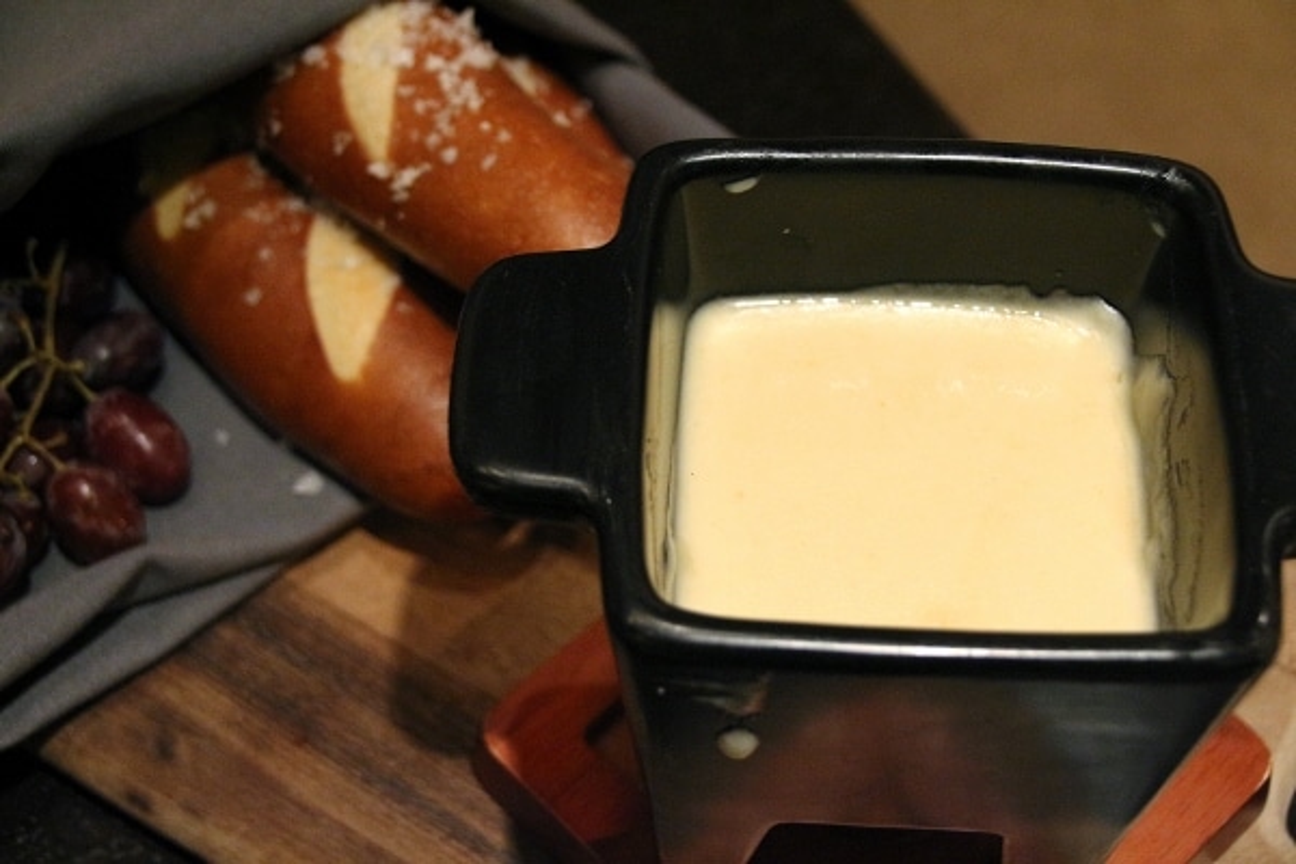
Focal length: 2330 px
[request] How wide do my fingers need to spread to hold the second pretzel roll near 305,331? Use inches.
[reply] 1.5
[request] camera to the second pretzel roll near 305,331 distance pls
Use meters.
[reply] 0.448
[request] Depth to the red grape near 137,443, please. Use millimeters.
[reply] 439
